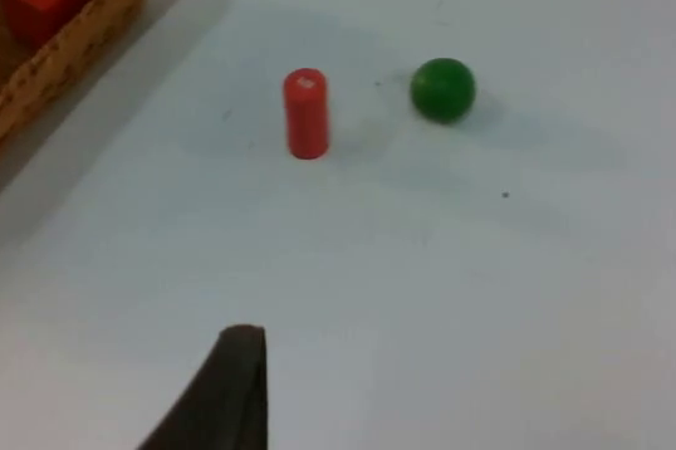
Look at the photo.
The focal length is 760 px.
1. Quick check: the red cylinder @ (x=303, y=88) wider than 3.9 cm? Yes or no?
no
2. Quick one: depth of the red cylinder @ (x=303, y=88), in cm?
48.3
